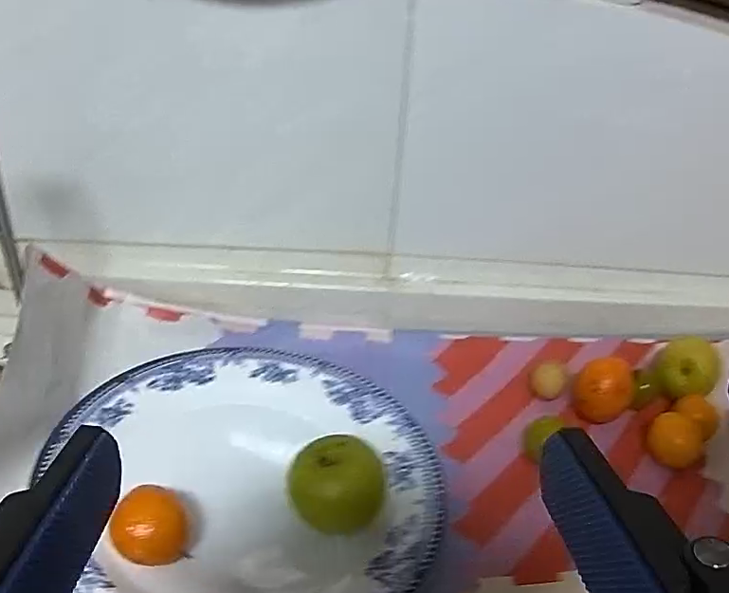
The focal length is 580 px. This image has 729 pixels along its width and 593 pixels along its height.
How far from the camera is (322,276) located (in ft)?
1.293

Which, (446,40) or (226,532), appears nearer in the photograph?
(226,532)

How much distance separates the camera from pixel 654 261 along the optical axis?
1.309ft

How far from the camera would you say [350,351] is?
38.8 cm

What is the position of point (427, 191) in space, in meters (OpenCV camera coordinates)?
(0.040, -0.067, 0.368)

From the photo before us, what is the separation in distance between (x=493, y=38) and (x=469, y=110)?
0.047 metres

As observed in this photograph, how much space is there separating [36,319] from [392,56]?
256 mm

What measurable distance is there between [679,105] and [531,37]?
0.115m

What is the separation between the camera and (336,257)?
0.393 metres

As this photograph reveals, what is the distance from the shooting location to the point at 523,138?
0.347 metres

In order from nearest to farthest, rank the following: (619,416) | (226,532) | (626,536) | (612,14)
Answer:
(626,536), (226,532), (612,14), (619,416)

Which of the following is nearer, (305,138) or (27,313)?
(27,313)

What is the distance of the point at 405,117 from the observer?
340 millimetres

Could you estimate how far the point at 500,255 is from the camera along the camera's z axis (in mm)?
395

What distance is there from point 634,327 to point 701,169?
129 millimetres

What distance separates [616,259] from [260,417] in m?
0.271

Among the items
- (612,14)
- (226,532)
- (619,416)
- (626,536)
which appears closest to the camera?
(626,536)

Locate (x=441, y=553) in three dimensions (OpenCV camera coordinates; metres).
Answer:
(0.040, 0.129, 0.271)

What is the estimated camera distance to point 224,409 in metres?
0.337

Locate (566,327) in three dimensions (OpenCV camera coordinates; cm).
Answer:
(14.8, 2.3, 40.9)

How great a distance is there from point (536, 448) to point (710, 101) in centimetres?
25.5

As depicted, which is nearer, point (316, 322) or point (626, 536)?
point (626, 536)

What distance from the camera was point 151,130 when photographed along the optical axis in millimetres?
339
